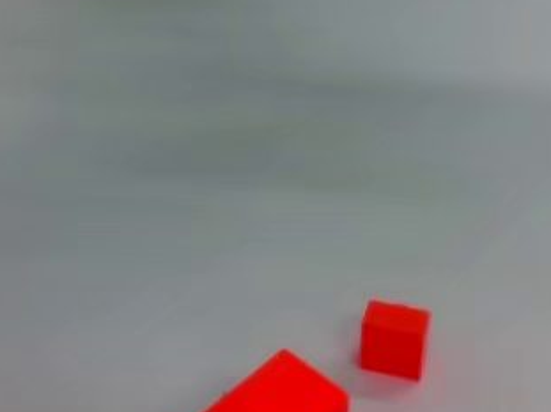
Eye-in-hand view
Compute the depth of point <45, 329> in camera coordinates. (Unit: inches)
11.3 in.

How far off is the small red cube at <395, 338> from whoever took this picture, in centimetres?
27.1 cm.

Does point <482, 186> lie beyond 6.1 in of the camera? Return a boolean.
True

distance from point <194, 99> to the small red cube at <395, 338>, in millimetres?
152 mm.

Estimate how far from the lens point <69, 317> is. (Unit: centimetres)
29.2 cm.

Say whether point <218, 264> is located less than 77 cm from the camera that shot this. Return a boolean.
True

